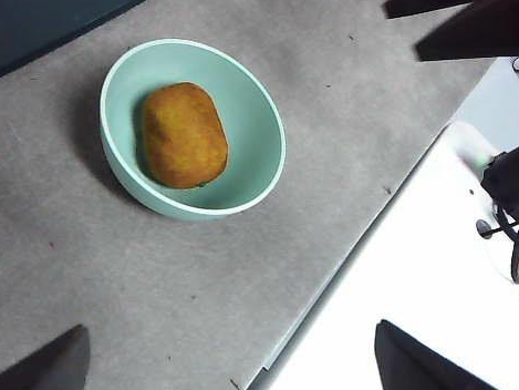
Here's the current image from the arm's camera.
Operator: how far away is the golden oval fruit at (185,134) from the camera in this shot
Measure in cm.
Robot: Roughly 31.3 cm
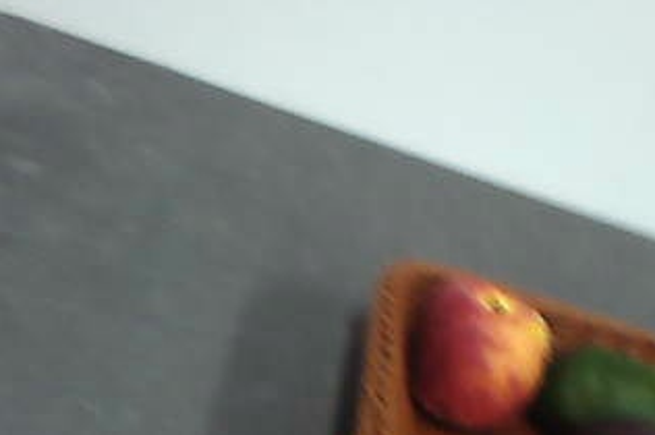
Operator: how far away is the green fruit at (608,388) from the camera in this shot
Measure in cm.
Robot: Roughly 48.4 cm
